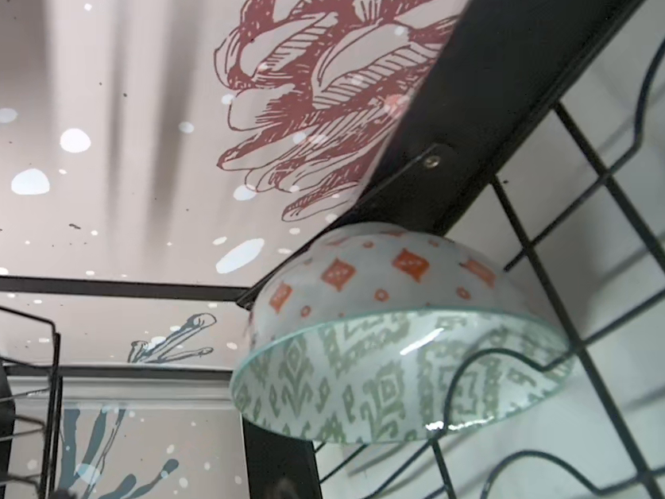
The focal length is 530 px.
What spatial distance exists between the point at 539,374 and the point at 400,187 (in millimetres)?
76

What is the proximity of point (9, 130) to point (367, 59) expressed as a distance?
248 millimetres

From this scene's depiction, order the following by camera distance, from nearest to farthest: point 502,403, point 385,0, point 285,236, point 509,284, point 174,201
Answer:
point 509,284
point 502,403
point 385,0
point 174,201
point 285,236

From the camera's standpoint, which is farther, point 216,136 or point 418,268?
point 216,136

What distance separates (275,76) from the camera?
0.35 m

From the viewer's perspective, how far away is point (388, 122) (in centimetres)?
39.7

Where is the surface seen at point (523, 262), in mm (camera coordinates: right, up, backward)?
(64, -3, -223)

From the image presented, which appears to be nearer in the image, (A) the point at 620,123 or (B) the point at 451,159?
(A) the point at 620,123

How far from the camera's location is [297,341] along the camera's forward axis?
261 mm

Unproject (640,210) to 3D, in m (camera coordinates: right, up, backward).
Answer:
(0.082, 0.011, -0.184)

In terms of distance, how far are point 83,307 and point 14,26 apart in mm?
335

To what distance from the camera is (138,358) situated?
65.6 centimetres

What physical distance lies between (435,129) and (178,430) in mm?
595

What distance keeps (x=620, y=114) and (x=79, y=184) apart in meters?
0.34

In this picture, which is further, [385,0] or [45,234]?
[45,234]

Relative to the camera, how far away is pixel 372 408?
0.27 m

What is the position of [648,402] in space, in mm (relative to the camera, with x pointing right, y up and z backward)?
(81, -38, -183)

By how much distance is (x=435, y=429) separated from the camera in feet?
0.87

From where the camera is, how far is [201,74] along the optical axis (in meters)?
0.33

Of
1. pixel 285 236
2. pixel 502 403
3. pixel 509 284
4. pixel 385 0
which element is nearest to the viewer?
pixel 509 284

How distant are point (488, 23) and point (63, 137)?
0.953 ft

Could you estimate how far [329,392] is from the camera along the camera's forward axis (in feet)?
0.87

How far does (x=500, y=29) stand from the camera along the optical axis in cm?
17.9
